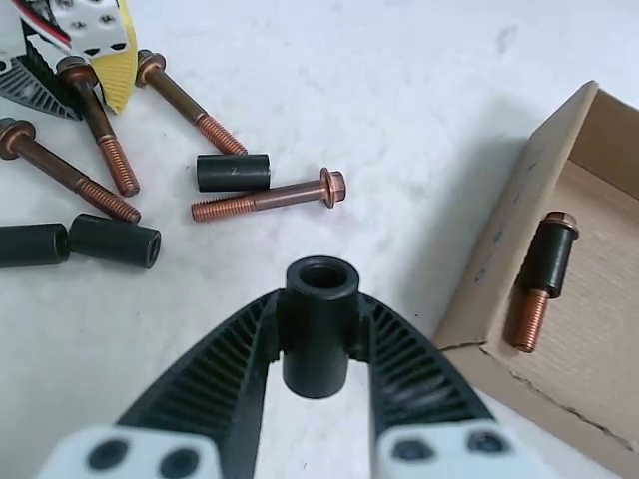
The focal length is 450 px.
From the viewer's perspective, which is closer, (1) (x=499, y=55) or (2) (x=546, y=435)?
(2) (x=546, y=435)

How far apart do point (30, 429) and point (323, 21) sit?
24.5 cm

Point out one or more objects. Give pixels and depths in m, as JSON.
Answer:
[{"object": "sleeve", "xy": [319, 344], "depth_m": 0.121}]

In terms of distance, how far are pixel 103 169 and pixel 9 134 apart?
0.039m

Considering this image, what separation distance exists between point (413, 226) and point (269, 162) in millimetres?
79

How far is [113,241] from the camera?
185 millimetres

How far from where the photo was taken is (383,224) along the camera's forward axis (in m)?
0.226

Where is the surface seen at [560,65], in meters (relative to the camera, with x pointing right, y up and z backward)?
(0.144, 0.110, -0.283)

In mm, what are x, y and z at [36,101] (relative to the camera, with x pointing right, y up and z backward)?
(-130, 62, -199)

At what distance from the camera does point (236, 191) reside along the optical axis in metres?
0.211

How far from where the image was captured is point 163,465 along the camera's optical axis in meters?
0.069

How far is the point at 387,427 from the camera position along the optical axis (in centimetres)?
8.1

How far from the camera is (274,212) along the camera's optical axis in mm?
217

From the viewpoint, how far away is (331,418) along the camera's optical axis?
19.1cm

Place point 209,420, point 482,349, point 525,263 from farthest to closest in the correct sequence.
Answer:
point 525,263
point 482,349
point 209,420

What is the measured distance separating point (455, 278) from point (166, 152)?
0.154 meters

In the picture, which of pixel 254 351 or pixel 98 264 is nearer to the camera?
pixel 254 351

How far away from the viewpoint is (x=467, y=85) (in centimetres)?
26.5
